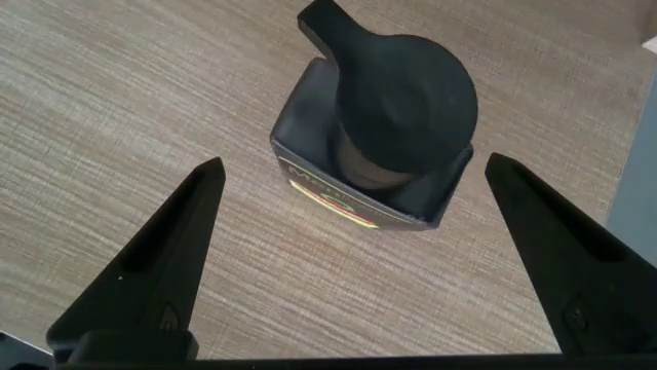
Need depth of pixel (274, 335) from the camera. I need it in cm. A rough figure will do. roughly 19 centimetres
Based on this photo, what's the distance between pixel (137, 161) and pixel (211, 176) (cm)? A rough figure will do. roughly 12 centimetres
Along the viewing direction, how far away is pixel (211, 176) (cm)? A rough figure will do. roughly 11 centimetres
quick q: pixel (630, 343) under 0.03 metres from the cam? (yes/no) no
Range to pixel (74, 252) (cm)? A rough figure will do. roughly 19 centimetres
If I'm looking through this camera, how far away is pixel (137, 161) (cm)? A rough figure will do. roughly 20 centimetres
